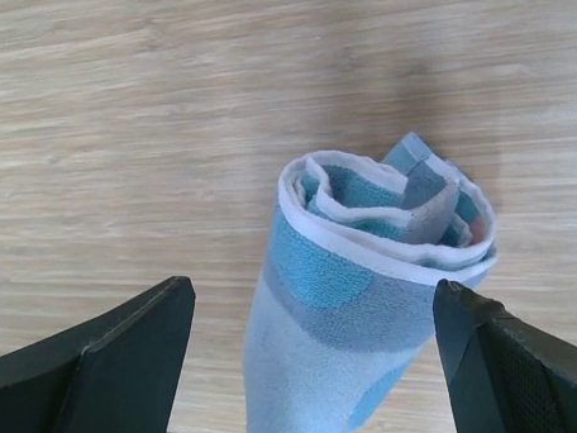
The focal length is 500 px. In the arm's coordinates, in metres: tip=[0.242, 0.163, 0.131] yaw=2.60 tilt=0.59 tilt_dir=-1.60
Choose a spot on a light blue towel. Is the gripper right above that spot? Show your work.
Light blue towel: at (366, 233)
Where the gripper would land: (325, 270)
Offset right in the picture ≈ 0.012 m
Offset up in the picture ≈ 0.013 m
Picture right, in the arm's axes = (cos(yaw), sin(yaw)) = (cos(2.60), sin(2.60)) = (-0.857, 0.516)
Picture up, in the arm's axes = (-sin(yaw), cos(yaw)) = (-0.516, -0.857)
Move = offset right × picture right + offset up × picture up = 0.012 × (-0.857, 0.516) + 0.013 × (-0.516, -0.857) = (-0.017, -0.005) m
New position = tip + move = (0.242, 0.163) + (-0.017, -0.005) = (0.225, 0.158) m
Distance to move = √((-0.017)² + (-0.005)²) = 0.018 m
Lined up (within 0.02 m)? 0.018 < 0.02, so yes
